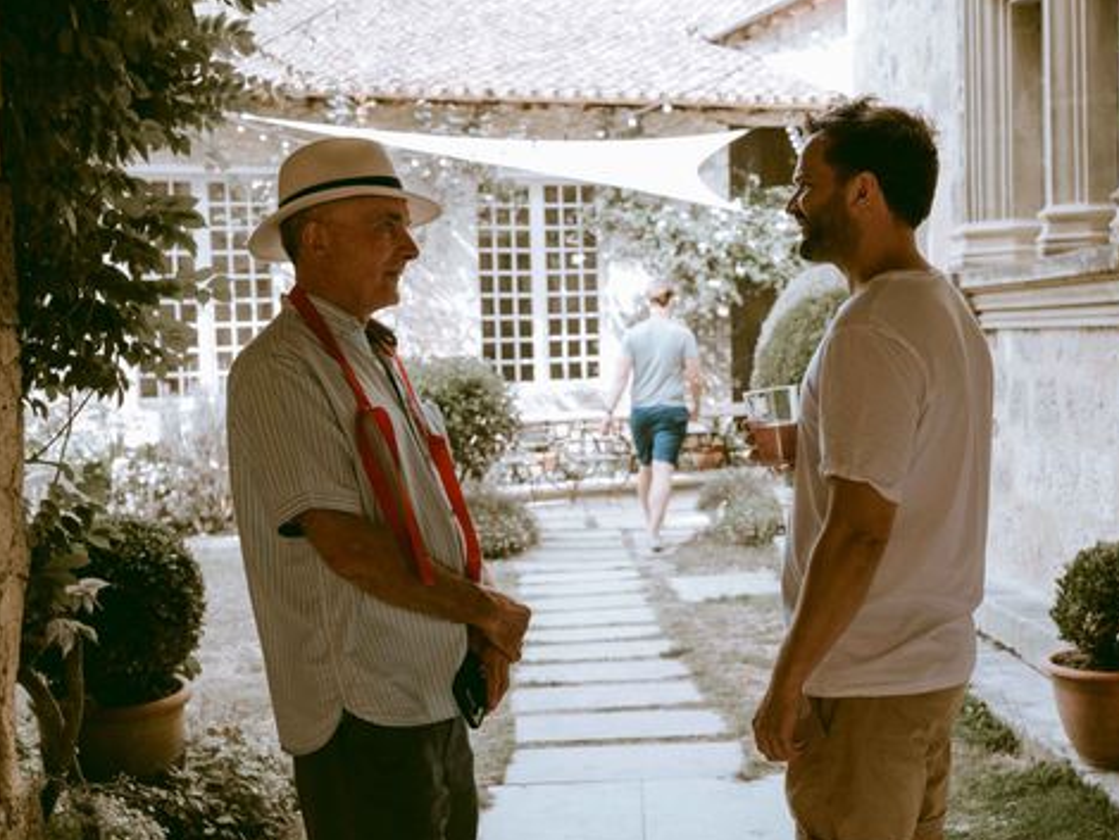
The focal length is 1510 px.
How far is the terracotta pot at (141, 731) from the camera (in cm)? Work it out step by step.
Endpoints: (80, 731), (186, 731)
Actual size ≈ 29.0 cm
Size in pixels = 186 - 80 = 106 px
Depth = focal length * actual size / size in pixels = 1510 * 29.0 / 106 = 413.1 cm
